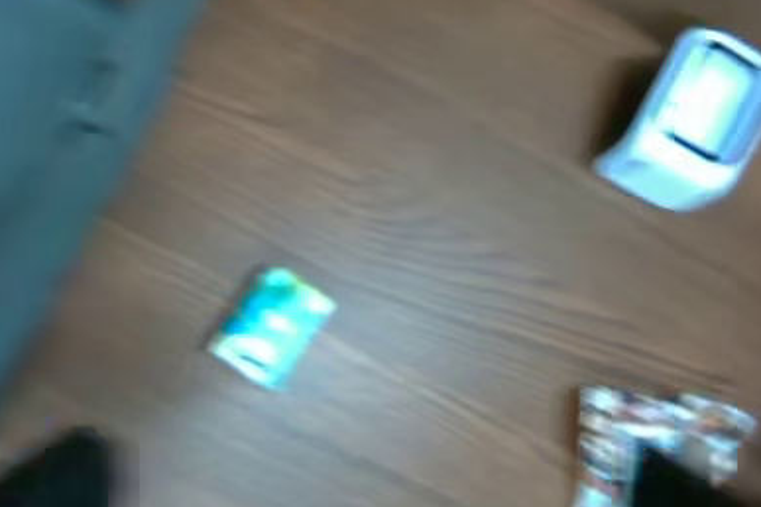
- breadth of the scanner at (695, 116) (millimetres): 102
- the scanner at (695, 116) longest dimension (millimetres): 142
